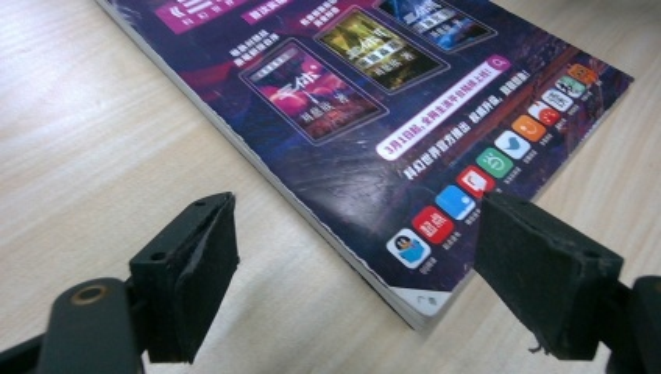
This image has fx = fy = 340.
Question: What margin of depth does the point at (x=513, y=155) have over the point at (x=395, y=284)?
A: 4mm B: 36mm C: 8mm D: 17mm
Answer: B

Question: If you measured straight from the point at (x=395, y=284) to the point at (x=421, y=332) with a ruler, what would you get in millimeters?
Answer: 21mm

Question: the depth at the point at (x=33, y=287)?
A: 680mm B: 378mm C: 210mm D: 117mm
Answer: D

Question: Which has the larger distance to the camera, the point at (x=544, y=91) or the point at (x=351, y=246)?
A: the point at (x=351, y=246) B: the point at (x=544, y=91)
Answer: B

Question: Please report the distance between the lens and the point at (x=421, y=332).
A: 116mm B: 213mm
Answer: A

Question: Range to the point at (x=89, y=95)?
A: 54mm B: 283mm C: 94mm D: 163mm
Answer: D

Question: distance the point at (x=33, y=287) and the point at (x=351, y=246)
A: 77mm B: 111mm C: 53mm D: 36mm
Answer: B

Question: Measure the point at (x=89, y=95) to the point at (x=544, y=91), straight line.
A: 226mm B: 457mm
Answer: A

